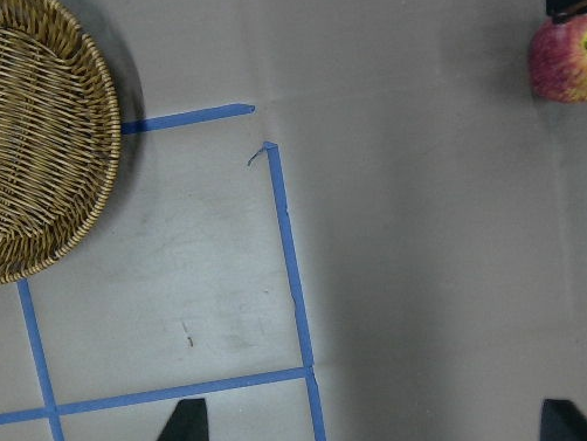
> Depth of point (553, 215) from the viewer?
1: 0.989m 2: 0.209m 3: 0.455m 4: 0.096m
3
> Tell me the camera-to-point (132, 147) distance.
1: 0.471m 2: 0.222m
1
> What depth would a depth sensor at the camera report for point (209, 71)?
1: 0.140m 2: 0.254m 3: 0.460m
3
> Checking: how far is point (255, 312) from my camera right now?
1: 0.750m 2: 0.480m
2
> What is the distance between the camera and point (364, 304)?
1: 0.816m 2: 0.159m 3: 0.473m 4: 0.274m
3
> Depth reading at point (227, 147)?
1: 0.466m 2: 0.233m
1
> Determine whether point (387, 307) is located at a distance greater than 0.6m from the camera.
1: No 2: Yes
1
